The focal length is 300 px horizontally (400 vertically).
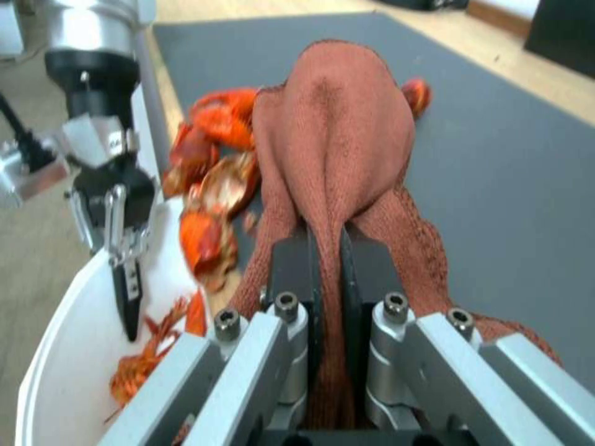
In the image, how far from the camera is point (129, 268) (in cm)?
27.3

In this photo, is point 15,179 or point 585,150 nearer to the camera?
point 15,179

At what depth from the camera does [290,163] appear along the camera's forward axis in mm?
135

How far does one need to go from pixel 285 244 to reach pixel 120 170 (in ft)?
0.653

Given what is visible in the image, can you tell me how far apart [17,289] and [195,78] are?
3.966 feet

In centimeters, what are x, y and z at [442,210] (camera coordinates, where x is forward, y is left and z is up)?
(22.2, -10.7, 0.8)

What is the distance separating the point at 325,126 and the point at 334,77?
22mm

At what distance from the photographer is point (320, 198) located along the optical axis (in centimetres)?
12.4

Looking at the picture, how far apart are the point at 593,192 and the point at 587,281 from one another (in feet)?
0.338

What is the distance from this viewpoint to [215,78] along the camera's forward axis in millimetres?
326

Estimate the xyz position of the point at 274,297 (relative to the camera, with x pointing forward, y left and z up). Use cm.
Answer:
(9.1, 0.7, -1.6)

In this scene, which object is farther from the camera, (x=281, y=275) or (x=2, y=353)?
(x=2, y=353)

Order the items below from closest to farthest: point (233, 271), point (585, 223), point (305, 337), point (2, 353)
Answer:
point (305, 337) → point (233, 271) → point (585, 223) → point (2, 353)

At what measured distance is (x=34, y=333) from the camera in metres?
0.974

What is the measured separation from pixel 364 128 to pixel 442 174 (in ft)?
0.463

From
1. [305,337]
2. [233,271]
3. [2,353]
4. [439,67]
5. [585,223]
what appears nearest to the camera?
[305,337]

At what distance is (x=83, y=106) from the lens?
24.1 cm

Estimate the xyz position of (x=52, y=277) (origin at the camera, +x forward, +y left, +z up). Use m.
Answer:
(1.115, 0.916, -0.148)

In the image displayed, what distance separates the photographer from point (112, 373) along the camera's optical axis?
0.268m

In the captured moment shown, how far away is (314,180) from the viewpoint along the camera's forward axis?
0.127 metres

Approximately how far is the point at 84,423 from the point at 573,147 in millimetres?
483

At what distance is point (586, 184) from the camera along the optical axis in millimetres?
262

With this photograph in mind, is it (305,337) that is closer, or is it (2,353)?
(305,337)
